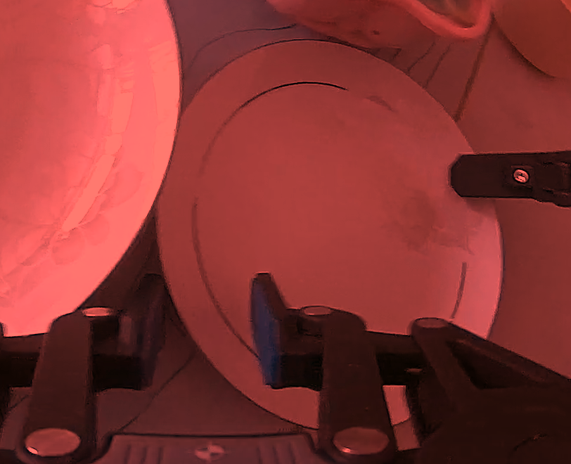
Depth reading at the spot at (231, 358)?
approx. 0.177 m
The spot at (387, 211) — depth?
approx. 0.221 m
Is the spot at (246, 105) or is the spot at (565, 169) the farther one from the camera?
the spot at (246, 105)
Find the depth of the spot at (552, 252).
approx. 0.271 m
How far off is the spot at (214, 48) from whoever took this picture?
approx. 0.208 m
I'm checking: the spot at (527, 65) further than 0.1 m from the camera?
yep
